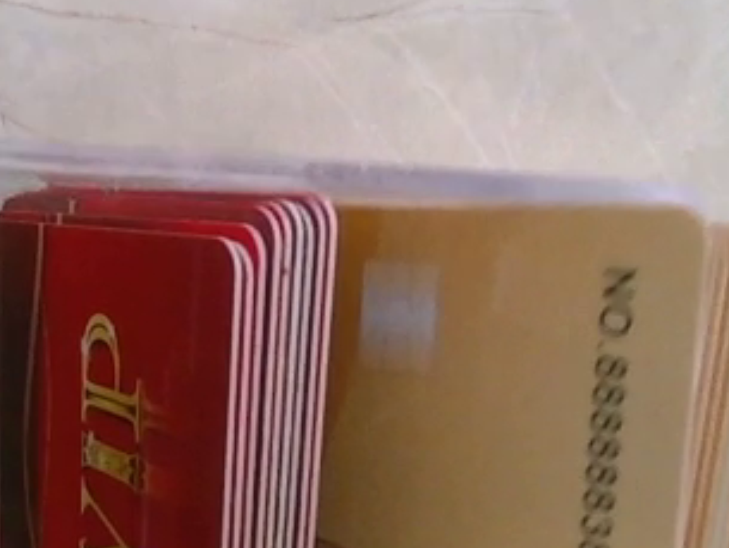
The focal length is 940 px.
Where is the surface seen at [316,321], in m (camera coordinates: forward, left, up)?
(0.084, 0.004, -0.004)

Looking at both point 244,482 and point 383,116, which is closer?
point 244,482

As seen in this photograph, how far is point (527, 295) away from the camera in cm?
8.1

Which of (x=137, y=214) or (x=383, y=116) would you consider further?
(x=383, y=116)

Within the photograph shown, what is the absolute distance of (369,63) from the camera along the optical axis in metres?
0.143

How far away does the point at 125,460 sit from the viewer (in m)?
0.088

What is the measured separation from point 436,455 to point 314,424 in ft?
0.038

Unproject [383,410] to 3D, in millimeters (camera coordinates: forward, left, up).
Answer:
(90, -2, -13)

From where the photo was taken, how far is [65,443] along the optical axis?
0.096m

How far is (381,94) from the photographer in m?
0.143

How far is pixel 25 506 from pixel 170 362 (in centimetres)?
3.4

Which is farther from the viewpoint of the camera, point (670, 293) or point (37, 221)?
point (37, 221)

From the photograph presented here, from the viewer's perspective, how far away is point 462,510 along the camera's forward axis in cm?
8.4

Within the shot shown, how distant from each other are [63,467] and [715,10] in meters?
0.117

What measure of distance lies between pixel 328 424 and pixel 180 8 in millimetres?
72

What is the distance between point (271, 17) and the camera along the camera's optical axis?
0.140 metres

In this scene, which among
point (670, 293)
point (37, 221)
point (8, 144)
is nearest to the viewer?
point (670, 293)

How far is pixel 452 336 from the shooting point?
8.5 cm

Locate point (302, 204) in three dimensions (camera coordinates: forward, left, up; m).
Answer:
(0.083, 0.006, 0.006)

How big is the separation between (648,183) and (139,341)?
9.3cm

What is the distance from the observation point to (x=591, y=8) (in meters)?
0.149

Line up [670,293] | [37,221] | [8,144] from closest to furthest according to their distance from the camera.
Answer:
[670,293], [37,221], [8,144]
